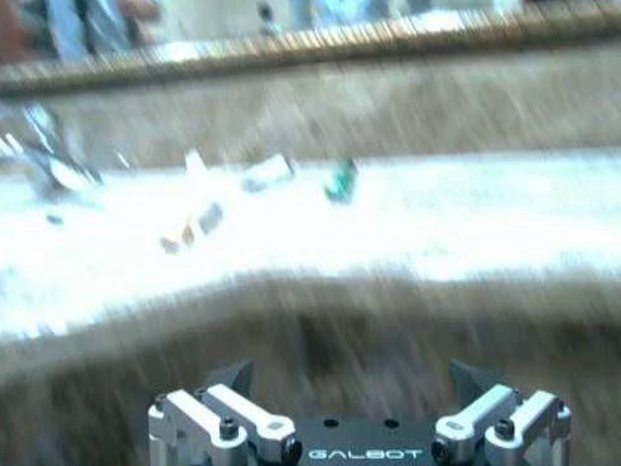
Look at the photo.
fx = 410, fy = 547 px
- Can you tell how far point x=574, y=207 is from the camera?
- roughly 45.2 centimetres
- how far point x=574, y=207 from point x=605, y=92
- roughly 27.2 centimetres
- Is point x=105, y=99 less than 40 centimetres out from the lens? Answer yes or no.
- no
